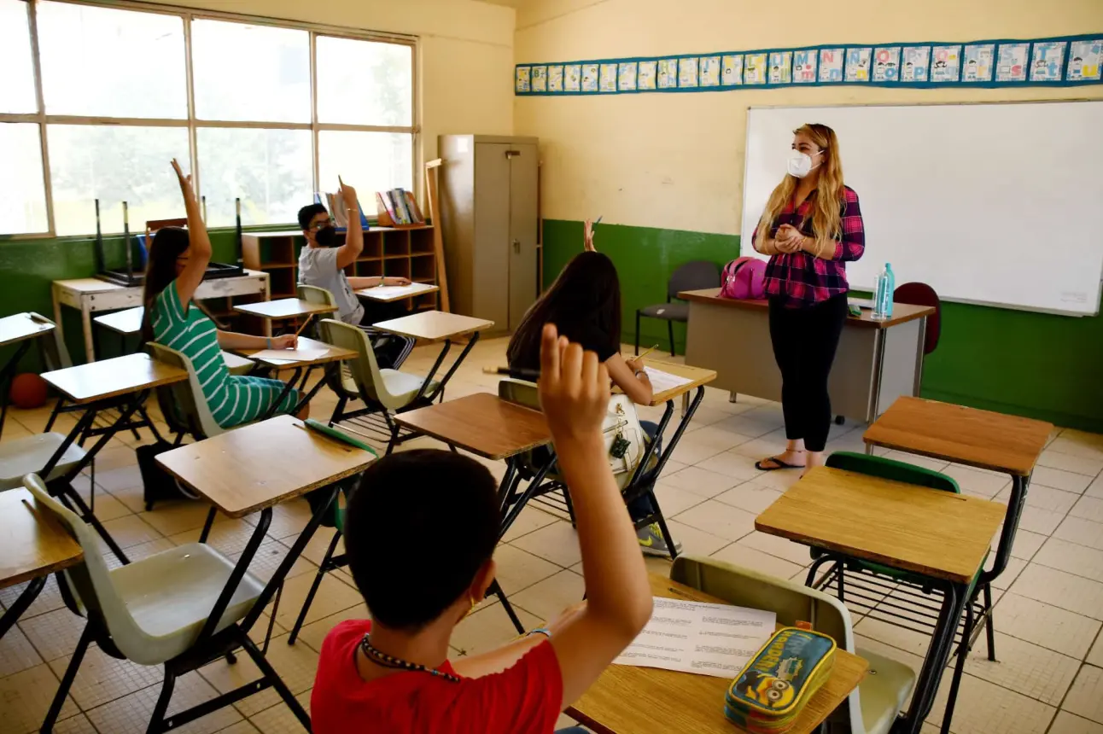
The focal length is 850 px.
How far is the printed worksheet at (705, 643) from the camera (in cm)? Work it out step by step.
Edge pixels: (614, 663), (776, 615)
True size parallel to the image plane ≈ 28.3 cm
Size in pixels = √((776 - 614)² + (663 - 615)²) = 169 px
Distance from the camera = focal length × true size / size in pixels = 850 × 28.3 / 169 = 142.3 cm
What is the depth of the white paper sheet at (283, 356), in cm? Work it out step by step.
Edge pixels: (248, 357), (324, 355)
True size parallel to the image plane ≈ 30.9 cm
Size in pixels = √((324 - 248)² + (357 - 355)²) = 76 px
Distance from the camera = focal length × true size / size in pixels = 850 × 30.9 / 76 = 345.6 cm
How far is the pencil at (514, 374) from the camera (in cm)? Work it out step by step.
Edge pixels: (482, 368), (538, 377)
True size parallel to the image plane ≈ 19.6 cm
Size in pixels = √((538 - 482)² + (377 - 368)²) = 57 px
Distance from the camera = focal length × true size / size in pixels = 850 × 19.6 / 57 = 292.3 cm
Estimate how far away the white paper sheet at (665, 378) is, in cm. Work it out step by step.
Edge pixels: (644, 368), (690, 382)
True size parallel to the image plane ≈ 17.5 cm
Size in pixels = √((690 - 644)² + (382 - 368)²) = 48 px
Distance from the camera = focal length × true size / size in pixels = 850 × 17.5 / 48 = 309.9 cm
